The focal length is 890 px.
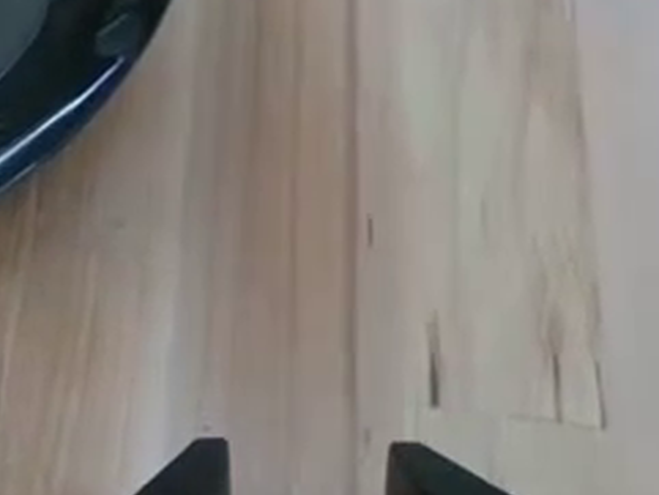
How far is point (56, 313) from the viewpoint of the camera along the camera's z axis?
0.144 m

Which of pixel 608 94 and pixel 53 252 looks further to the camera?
pixel 608 94

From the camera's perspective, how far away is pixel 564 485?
0.171 meters

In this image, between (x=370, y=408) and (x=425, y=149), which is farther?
(x=425, y=149)

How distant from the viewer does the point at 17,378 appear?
137 mm

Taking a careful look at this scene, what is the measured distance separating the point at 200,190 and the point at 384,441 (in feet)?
0.184

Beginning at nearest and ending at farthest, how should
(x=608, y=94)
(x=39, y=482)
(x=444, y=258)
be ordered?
(x=39, y=482) → (x=444, y=258) → (x=608, y=94)

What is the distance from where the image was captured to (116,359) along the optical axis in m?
0.145

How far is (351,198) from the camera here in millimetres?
175

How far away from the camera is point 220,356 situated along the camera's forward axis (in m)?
0.153

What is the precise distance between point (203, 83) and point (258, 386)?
0.059m

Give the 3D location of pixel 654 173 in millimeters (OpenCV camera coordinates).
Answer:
(71, -16, 209)

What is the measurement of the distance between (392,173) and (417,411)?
4.8 cm

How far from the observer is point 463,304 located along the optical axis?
6.94 inches

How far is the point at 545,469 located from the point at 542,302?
0.110 ft

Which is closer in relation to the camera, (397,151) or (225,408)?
(225,408)

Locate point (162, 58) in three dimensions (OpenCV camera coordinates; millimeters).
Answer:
(-32, -36, 170)

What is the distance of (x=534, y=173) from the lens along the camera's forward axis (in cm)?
19.6

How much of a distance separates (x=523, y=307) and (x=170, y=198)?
2.88 inches

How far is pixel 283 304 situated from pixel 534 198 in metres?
0.063

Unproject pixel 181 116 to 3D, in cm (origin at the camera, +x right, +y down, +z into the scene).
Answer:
(-2.8, -2.4, 16.7)

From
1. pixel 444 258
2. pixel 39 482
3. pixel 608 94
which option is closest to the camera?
pixel 39 482

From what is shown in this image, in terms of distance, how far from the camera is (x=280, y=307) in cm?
16.1
